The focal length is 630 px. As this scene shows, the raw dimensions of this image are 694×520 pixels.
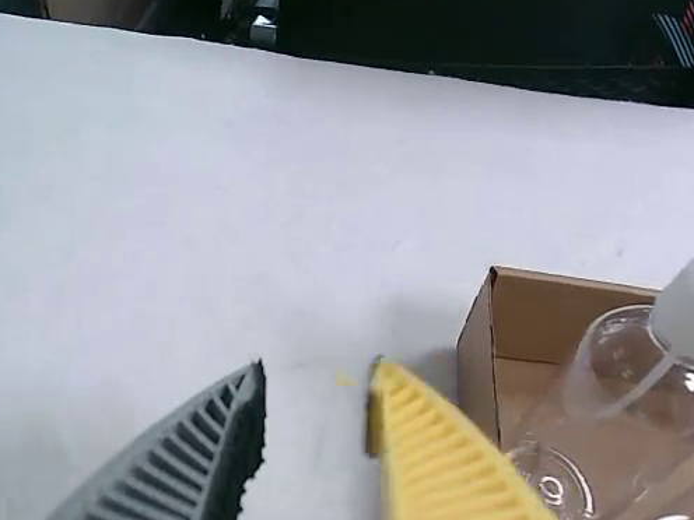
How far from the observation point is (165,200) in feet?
1.100

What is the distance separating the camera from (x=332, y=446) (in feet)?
0.821

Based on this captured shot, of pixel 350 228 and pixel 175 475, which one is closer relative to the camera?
pixel 175 475

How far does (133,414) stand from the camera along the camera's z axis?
0.816ft

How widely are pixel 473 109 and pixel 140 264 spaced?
0.810ft

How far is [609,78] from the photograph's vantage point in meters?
0.674

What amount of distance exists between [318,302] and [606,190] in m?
0.197

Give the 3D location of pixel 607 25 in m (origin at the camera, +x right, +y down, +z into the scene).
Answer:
(0.249, -0.224, 0.618)

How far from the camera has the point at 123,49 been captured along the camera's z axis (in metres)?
0.436

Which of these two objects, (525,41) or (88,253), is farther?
(525,41)

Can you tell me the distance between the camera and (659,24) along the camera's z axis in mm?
623

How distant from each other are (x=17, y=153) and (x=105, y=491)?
315 millimetres

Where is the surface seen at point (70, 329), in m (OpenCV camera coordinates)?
(-0.121, 0.030, 0.272)

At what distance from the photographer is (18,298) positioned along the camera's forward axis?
0.280 m

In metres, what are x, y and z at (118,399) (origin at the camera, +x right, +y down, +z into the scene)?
(-0.093, 0.056, 0.253)

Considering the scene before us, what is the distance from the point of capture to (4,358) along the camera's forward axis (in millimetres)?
258

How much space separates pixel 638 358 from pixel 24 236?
27.4cm

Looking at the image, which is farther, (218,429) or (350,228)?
(350,228)

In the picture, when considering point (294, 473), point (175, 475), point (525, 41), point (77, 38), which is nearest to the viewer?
point (175, 475)

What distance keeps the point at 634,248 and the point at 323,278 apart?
17.3cm

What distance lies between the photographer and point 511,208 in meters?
0.363

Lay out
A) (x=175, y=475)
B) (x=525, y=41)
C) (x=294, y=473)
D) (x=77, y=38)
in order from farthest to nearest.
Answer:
(x=525, y=41) → (x=77, y=38) → (x=294, y=473) → (x=175, y=475)

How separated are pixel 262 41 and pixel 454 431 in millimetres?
700
